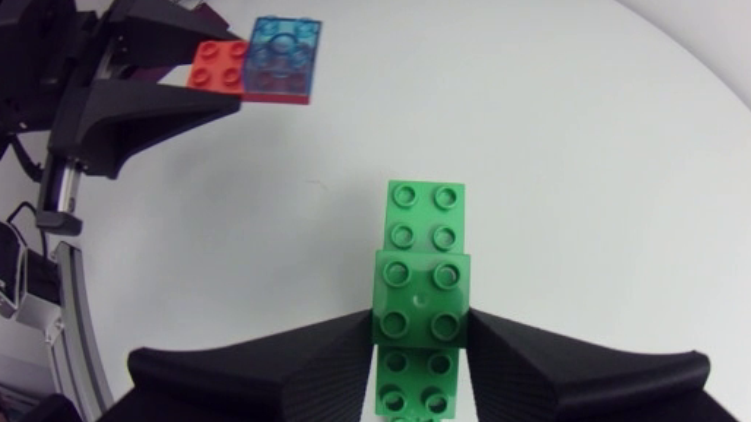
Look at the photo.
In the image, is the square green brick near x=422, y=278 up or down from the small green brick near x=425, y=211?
down
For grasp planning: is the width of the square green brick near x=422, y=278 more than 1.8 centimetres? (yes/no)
yes
